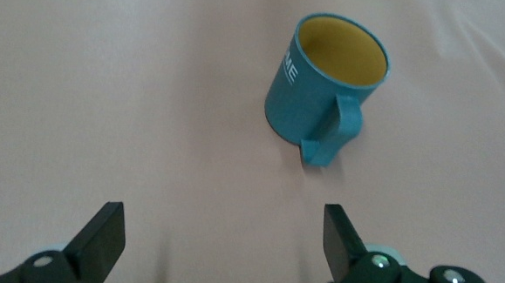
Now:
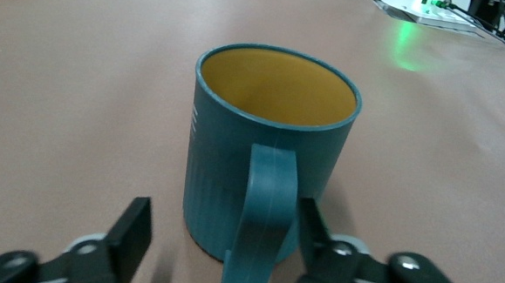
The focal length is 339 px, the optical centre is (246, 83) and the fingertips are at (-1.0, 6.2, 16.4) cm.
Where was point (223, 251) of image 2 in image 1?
[298, 139]
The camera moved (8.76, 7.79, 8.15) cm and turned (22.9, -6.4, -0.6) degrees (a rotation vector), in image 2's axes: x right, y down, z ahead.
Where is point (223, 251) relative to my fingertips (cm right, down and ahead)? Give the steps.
Same point in image 1: (298, 139)
Lens distortion: small
Without the rotation = (298, 139) rotated by (-22.9, 6.4, 0.6) degrees = (349, 302)
Parallax in x = 349 - 223 = 126 px
Pixels from centre = 349 - 246 = 103 px
Depth = (focal length * move right - pixels from centre * move ahead) / parallax = (339 * 8.76 - 103 * 8.15) / 126 = (2969.64 - 839.45) / 126 = 2130.19 / 126 = 16.9 cm
Right of the camera = (x - centre x) * depth / focal length = (223 - 246) * 16.9 / 339 = -1.1 cm
Down from the camera = (y - centre y) * depth / focal length = (251 - 83) * 16.9 / 339 = 8.4 cm
Offset = (right, down, depth) - fingertips = (-1.1, 8.4, 16.9) - (-1.0, 6.2, 16.4) = (-0.1, 2.2, 0.5) cm
Between the fingers? no
